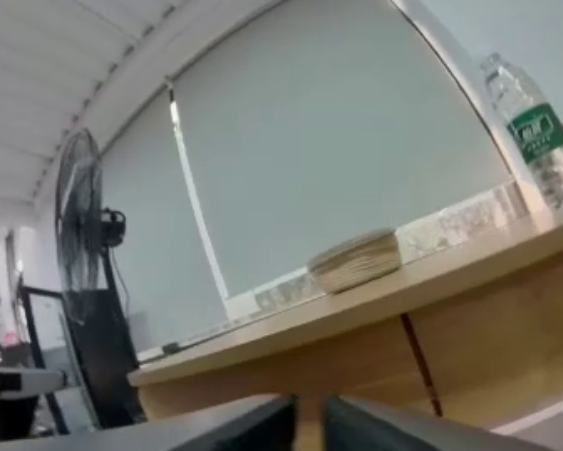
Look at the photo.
The distance from the camera to the point at (511, 344) is fourteen centimetres.
Along the camera's viewing axis, the point at (136, 76) is two hundred thirteen centimetres out.
From the lens, the point at (439, 217) is about one hundred eighteen centimetres away.
